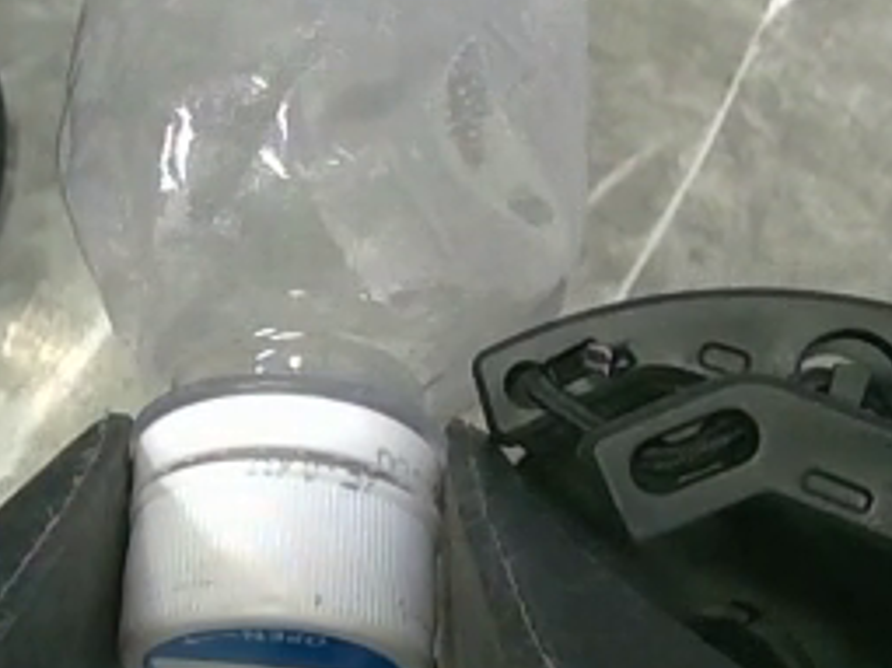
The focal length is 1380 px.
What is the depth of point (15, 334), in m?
0.299
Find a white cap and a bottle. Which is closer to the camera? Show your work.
White cap: at (285, 505), depth ≈ 12.0 cm
Bottle: at (323, 120), depth ≈ 14.7 cm
Compare the depths: 12.0 < 14.7
Closer to the camera: white cap
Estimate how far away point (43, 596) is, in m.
0.098
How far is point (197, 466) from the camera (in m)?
0.124
